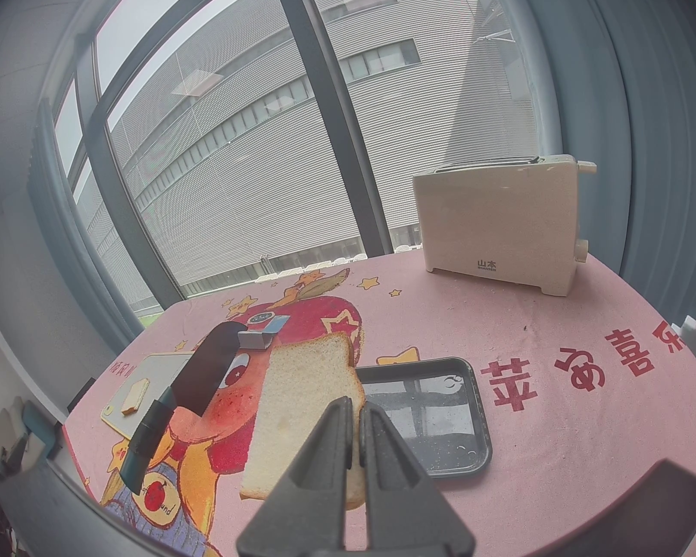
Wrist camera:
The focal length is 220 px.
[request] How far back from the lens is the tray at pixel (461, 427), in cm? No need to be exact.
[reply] 14cm
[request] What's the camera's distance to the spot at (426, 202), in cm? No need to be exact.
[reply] 30cm
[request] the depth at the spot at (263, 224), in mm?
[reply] 951mm
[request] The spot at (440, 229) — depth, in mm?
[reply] 309mm
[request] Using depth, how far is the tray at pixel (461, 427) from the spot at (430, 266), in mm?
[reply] 260mm
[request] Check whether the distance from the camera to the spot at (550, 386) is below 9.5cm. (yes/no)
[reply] No
